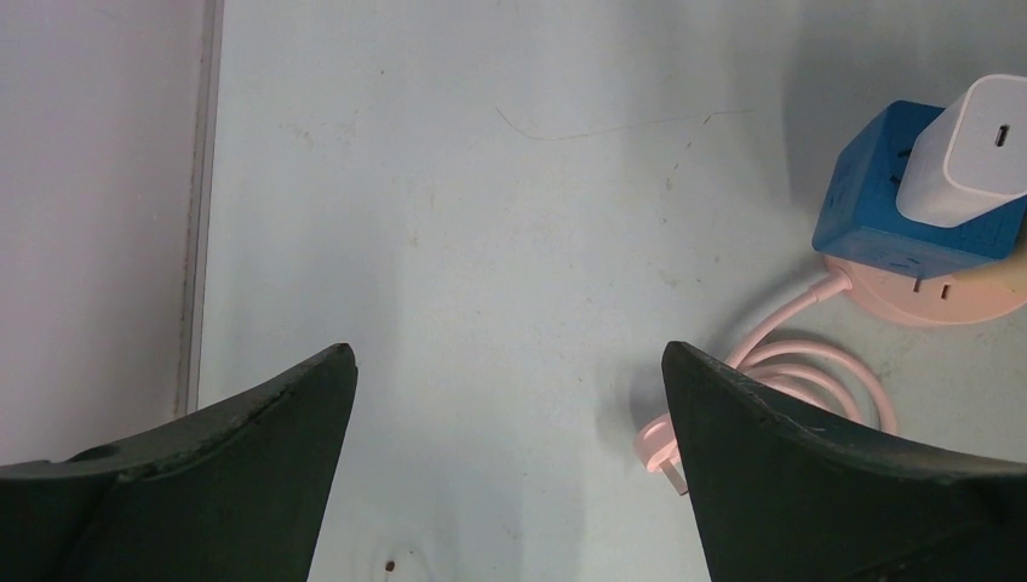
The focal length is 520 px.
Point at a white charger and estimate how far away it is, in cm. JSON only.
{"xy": [964, 176], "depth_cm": 17.9}
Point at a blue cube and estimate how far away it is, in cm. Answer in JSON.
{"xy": [865, 233], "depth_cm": 22.7}
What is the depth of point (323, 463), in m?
0.124
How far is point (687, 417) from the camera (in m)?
0.129
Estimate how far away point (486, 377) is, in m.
0.341
